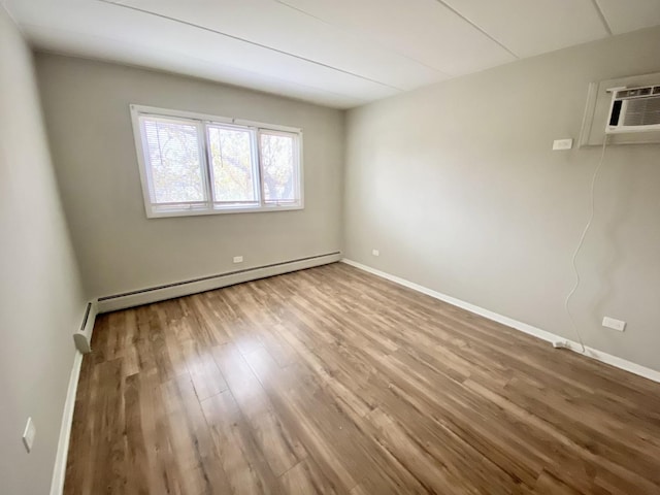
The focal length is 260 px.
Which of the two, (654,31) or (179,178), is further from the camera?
(179,178)

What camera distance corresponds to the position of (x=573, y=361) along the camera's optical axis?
87.0 inches

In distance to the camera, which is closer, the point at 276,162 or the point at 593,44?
the point at 593,44

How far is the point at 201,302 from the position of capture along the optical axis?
315cm

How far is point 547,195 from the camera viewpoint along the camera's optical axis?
2377mm

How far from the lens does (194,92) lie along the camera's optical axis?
3021 mm

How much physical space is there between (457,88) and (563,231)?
71.4 inches

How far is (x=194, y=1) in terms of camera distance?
5.45ft

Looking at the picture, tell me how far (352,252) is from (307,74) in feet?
9.01

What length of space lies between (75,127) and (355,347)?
333 cm

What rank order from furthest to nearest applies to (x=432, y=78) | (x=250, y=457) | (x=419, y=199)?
(x=419, y=199) > (x=432, y=78) > (x=250, y=457)

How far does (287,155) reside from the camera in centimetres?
396

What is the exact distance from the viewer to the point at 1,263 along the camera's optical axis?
1.19 meters

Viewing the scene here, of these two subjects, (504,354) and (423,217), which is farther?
(423,217)

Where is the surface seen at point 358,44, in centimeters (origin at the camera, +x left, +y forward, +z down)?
(-23, 218, -168)

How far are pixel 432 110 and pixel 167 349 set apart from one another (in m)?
3.72

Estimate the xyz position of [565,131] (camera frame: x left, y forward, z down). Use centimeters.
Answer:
(-199, 223, -98)

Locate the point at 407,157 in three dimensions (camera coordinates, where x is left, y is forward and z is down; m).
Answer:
(-1.03, 3.48, -1.19)

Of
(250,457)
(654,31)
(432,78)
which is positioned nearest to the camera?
(250,457)

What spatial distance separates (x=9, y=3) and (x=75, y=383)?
2510 mm

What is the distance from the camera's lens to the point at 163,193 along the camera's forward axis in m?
3.03

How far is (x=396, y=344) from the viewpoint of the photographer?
7.80 feet

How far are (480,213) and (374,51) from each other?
1910 mm
